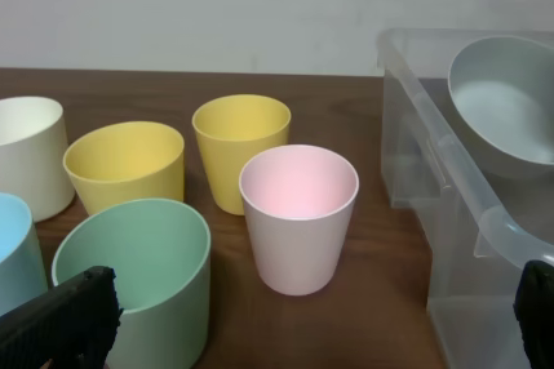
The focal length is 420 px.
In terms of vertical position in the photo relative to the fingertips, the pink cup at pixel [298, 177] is further up.
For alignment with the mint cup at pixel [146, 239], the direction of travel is left.
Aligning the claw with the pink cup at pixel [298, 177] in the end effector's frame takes 0.7 centimeters to the left and 8.7 centimeters down.
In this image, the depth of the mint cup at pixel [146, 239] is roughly 25.3 centimeters.
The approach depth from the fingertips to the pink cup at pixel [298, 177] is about 18.9 centimeters.
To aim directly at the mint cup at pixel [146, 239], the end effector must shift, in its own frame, down.
